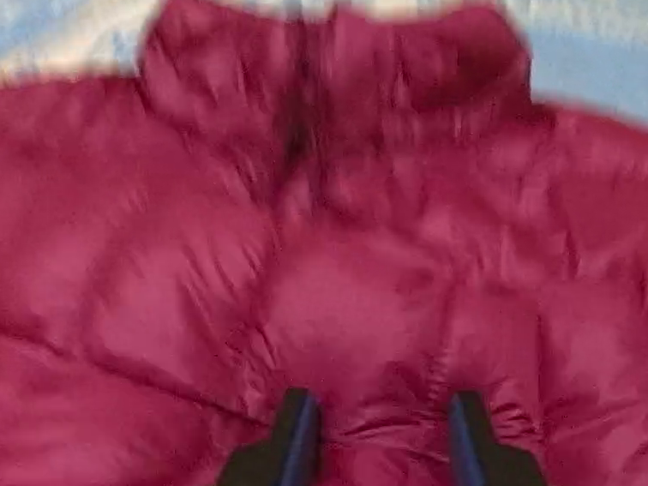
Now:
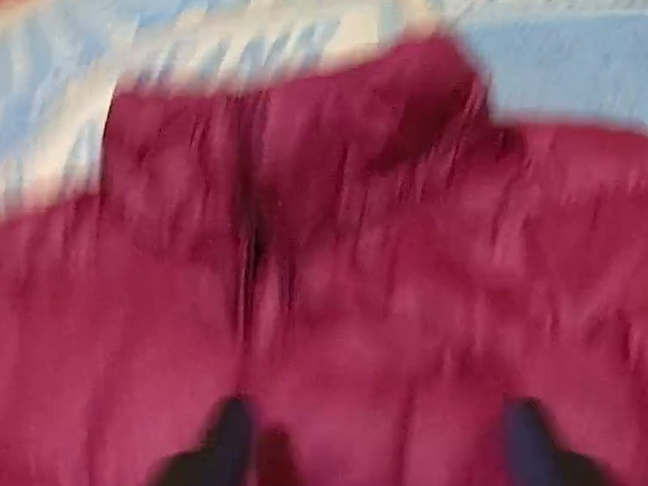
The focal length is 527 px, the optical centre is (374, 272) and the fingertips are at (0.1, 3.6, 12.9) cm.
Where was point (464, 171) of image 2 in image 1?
[495, 130]
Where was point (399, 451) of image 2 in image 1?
[429, 345]
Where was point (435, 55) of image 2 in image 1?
[489, 23]
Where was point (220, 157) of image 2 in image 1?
[271, 64]
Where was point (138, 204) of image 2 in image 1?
[171, 94]
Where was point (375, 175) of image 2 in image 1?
[415, 113]
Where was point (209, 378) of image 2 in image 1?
[233, 251]
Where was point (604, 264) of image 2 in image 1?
[617, 231]
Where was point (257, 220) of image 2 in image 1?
[297, 126]
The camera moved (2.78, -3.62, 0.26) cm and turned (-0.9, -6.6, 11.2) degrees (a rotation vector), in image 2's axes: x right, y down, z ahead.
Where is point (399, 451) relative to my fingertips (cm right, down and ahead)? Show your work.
Same point in image 1: (429, 345)
Lens distortion: small
Without the rotation = (429, 345) rotated by (0.9, 6.6, -11.2) degrees = (504, 320)
Disparity in y = 320 − 451 = -131 px
Pixels from centre = 320 − 272 = 48 px
Depth = (focal length × move down − pixels from centre × move ahead) / disparity = (527 × (-3.62) − 48 × 0.26) / (-131) = (-1907.74 − 12.48) / (-131) = -1920.22 / (-131) = 14.7 cm
Right of the camera ≈ 0.7 cm
Down from the camera ≈ 5.2 cm
From the fingertips = (right, down, depth) − fingertips = (0.7, 5.2, 14.7) − (0.1, 3.6, 12.9) = (0.6, 1.6, 1.8) cm
If I closed now, would that point be between the fingertips? no
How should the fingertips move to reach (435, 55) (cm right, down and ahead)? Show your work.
Same point in image 1: (489, 23)
Lens distortion: too large to triangulate
Depth by eye ≈ 19.5 cm
Right of the camera ≈ 2.4 cm
Down from the camera ≈ -8.6 cm
From the fingertips = (right, down, depth) − fingertips = (2.4, -8.6, 19.5) − (0.1, 3.6, 12.9) = (2.3, -12.2, 6.6) cm
If I closed now, would that point be between the fingertips? no
